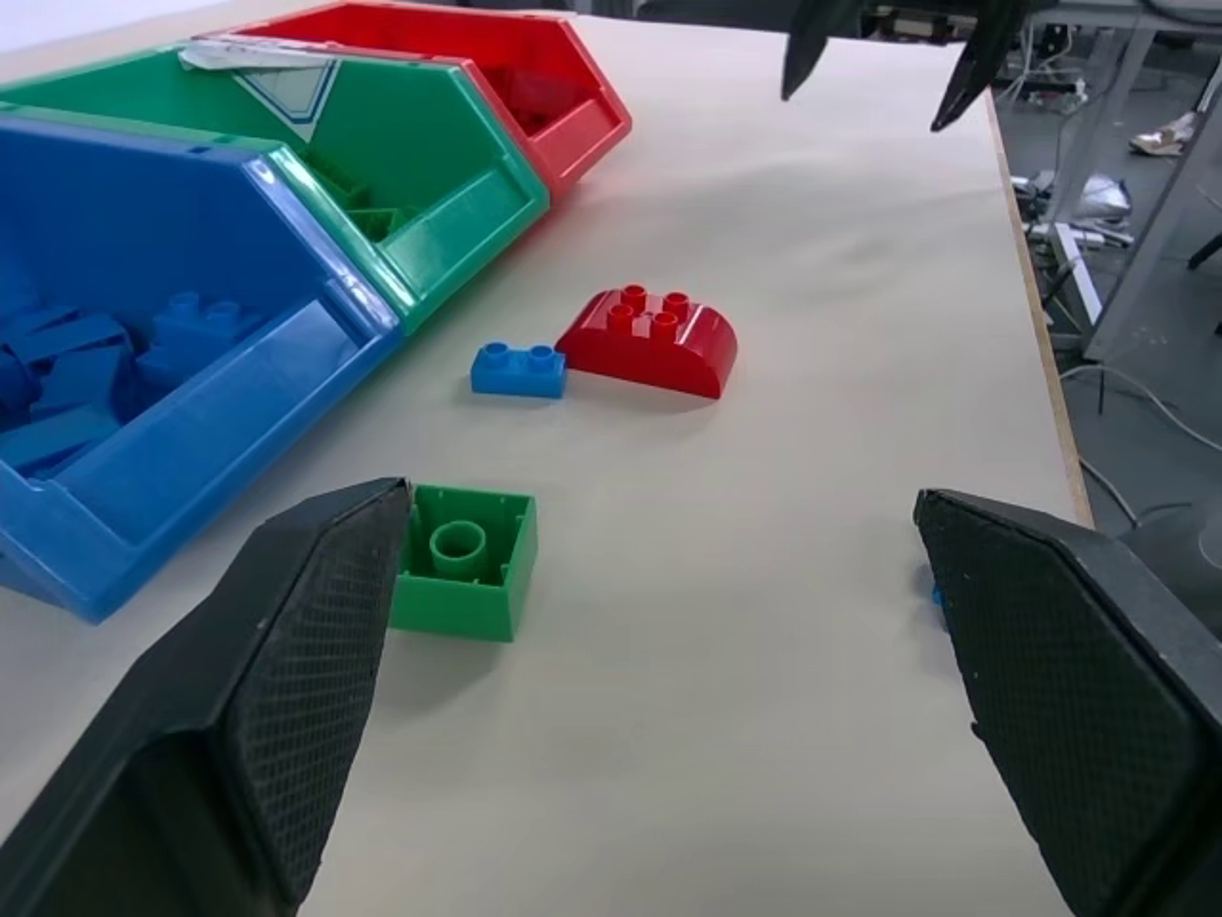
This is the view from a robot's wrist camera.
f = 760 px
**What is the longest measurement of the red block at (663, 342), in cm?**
5.7 cm.

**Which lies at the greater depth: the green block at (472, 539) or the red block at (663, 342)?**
The red block.

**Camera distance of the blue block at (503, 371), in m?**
0.254 m.

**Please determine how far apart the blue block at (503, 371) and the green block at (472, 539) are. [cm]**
8.8 cm.

